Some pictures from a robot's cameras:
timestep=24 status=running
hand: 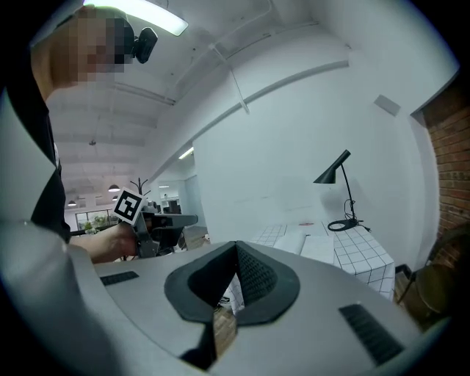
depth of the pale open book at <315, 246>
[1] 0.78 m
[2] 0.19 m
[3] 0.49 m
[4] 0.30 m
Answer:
[3]
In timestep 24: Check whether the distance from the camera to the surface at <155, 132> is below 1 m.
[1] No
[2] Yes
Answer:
[1]
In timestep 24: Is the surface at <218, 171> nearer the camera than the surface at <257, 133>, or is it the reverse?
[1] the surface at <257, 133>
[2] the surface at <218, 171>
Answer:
[1]
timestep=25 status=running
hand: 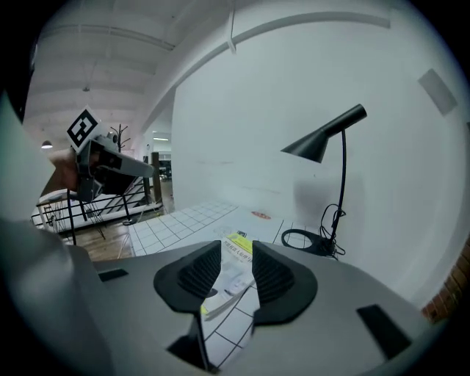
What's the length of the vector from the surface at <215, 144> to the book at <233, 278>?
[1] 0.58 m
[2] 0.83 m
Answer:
[2]
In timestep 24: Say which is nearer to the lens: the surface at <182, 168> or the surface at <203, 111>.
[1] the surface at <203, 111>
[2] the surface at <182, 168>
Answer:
[1]
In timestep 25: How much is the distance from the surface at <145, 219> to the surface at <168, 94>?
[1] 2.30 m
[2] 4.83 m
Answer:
[1]
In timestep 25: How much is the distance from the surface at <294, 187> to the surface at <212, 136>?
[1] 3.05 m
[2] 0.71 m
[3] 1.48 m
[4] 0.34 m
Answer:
[2]
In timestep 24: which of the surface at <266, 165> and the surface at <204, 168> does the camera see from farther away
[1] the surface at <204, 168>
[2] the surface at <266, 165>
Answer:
[1]
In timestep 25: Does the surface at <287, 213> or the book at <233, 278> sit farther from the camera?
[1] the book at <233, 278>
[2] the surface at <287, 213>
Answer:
[2]
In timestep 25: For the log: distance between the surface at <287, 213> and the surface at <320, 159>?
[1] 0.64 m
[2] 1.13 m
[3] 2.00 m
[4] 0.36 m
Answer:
[4]
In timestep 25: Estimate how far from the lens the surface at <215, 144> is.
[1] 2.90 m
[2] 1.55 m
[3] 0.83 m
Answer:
[3]
